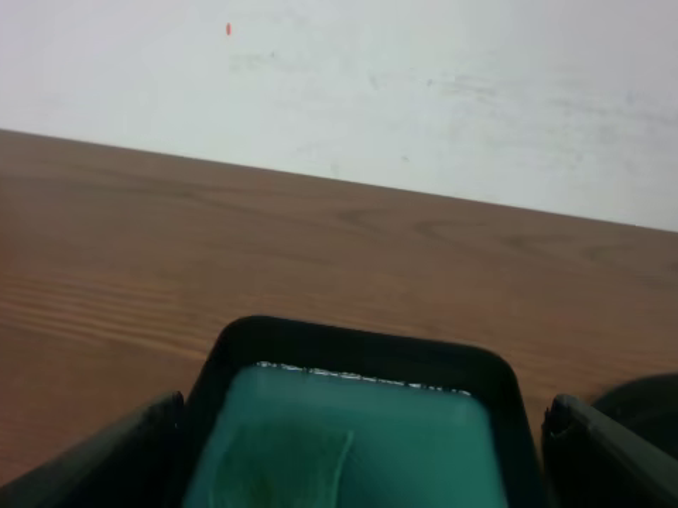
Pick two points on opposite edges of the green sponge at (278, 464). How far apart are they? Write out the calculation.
Physical span ≈ 6.5 cm
Endpoints: (219, 464), (342, 464)
Apparent span = 342 - 219 = 123 px
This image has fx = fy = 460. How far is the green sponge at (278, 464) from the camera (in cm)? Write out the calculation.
Depth = focal length · physical span / apparent span = 460 · 6.5 / 123 = 24.3 cm
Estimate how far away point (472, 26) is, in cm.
50.6
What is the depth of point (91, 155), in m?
0.576
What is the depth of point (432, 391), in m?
0.318
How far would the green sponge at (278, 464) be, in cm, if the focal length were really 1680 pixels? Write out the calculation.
Depth = focal length · physical span / apparent span = 1680 · 6.5 / 123 = 88.8 cm
